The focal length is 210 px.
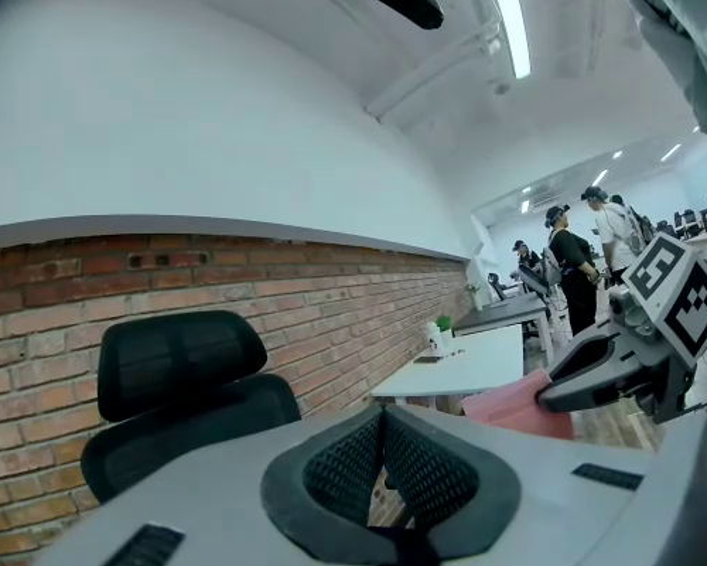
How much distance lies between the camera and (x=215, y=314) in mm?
522

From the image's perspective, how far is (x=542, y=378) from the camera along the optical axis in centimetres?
14.6

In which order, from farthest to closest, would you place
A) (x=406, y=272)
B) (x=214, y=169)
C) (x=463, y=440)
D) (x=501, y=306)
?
(x=501, y=306) → (x=406, y=272) → (x=214, y=169) → (x=463, y=440)

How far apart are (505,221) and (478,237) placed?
5.867 ft

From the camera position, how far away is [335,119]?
1395 mm

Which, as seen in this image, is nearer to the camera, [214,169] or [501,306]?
[214,169]

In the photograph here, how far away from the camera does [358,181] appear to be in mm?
1288

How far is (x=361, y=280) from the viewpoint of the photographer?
123.7 cm

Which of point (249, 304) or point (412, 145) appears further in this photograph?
point (412, 145)

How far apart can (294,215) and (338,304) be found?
1.516 ft

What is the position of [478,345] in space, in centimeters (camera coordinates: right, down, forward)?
(72.0, 36.2, 105.1)

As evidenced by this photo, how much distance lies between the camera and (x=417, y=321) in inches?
61.05

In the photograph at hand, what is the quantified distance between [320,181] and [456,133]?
344.6 cm

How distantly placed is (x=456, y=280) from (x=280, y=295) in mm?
2577

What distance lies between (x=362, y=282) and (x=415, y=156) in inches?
96.85

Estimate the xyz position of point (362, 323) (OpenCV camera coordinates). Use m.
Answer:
(0.047, 0.217, 1.117)

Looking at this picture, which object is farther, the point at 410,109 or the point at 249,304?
the point at 410,109

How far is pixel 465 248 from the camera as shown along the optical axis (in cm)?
311.2

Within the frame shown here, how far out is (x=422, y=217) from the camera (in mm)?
1925

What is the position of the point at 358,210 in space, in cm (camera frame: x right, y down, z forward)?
(2.2, -41.3, 117.1)

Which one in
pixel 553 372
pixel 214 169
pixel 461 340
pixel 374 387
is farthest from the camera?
pixel 461 340

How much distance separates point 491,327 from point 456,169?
3.136 m

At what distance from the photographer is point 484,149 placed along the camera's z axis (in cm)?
298.1
